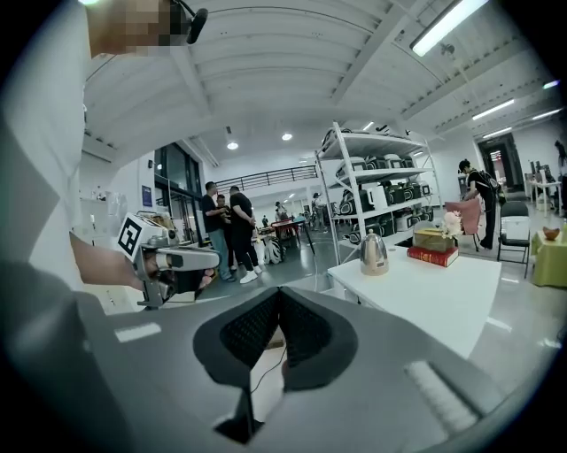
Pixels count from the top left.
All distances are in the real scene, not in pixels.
- distance the spot at (163, 233) to the spot at (275, 164): 7.56 m
- closest to lens, the spot at (163, 233) or the spot at (180, 135): The spot at (163, 233)
- nearer item, the spot at (244, 262) vs the spot at (219, 161): The spot at (244, 262)
- further back: the spot at (275, 164) or the spot at (205, 225): The spot at (275, 164)
- distance between the spot at (180, 135) and the spot at (219, 161): 6.06 m
